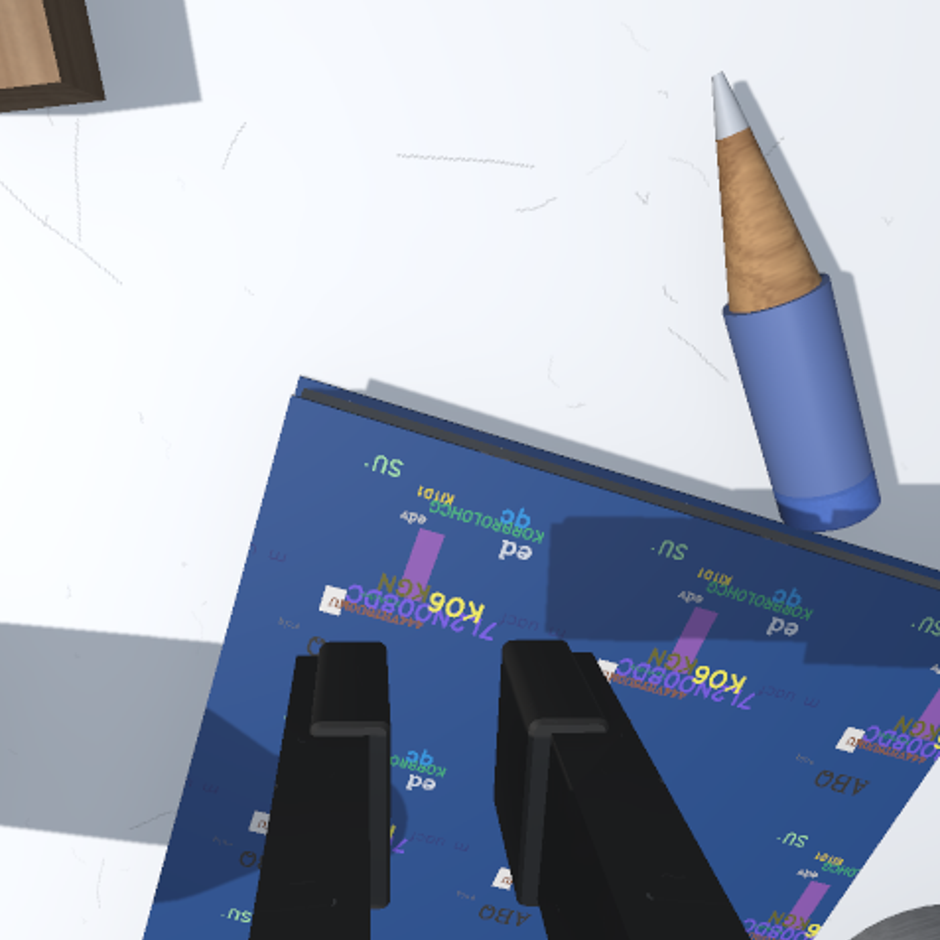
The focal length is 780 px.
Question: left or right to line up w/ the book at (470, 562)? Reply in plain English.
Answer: From the hand's current position, the book at (470, 562) is to the right.

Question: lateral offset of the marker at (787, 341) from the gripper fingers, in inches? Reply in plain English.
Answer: Measured left/right from the fingertips, the marker at (787, 341) sits 2.6 inches right.

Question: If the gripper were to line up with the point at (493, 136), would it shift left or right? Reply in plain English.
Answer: To reach the point at (493, 136), the hand has to go right.

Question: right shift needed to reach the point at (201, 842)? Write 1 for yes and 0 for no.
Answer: 0

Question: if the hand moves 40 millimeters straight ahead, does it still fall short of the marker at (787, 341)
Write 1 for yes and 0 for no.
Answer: 1

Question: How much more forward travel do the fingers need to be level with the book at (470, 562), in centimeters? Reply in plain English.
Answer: To be level with the book at (470, 562), the gripper must still advance 5.2 centimeters.

